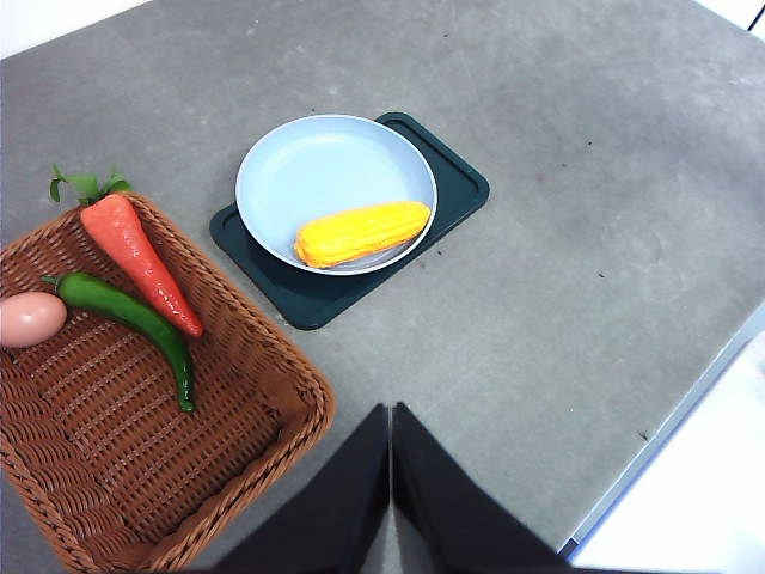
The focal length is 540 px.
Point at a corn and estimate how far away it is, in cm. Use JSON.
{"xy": [338, 238], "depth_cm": 51.0}
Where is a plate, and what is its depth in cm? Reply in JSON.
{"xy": [317, 166], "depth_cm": 60.1}
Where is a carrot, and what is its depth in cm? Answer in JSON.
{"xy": [110, 220], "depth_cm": 45.4}
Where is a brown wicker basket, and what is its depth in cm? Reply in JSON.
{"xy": [128, 481], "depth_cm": 41.3}
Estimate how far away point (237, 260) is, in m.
0.531
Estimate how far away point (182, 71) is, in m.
0.665
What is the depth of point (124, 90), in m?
0.641
